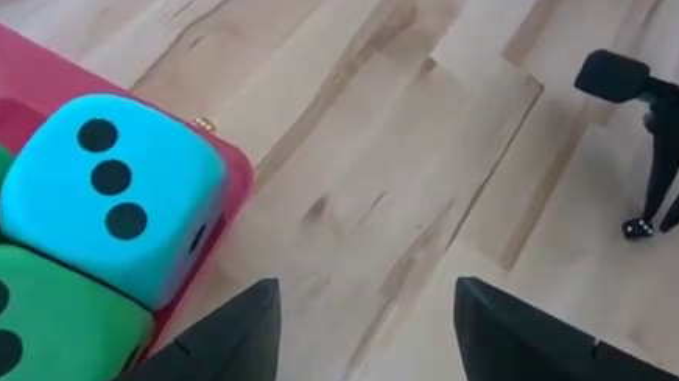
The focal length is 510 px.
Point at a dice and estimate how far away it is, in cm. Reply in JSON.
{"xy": [111, 201], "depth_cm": 21.6}
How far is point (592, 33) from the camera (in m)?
0.427
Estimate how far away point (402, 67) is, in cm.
37.4
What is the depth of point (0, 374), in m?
0.186
